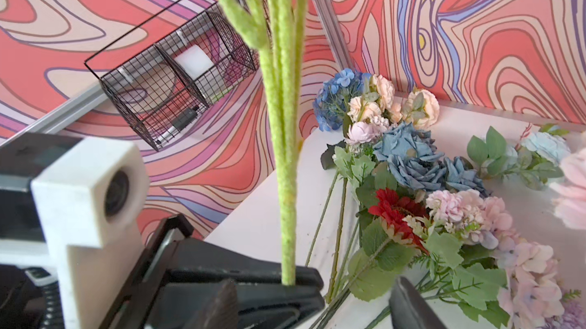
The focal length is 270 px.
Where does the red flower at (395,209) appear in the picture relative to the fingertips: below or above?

Above

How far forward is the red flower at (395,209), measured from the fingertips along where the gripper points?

223 mm

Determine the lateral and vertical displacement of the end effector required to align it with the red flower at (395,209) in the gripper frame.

Right 114 mm, then down 159 mm

